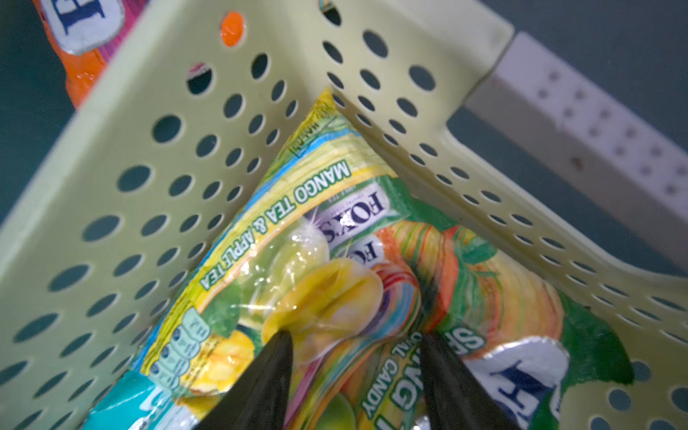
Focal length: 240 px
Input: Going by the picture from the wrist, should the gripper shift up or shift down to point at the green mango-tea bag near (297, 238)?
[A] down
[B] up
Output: [B]
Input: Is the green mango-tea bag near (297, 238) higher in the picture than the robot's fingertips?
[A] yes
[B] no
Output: [A]
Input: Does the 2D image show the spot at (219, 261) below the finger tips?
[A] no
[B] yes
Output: [A]
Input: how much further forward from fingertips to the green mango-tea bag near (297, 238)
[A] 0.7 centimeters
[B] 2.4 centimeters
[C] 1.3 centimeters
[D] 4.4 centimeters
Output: [B]
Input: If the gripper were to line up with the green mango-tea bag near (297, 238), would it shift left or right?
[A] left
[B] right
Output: [A]
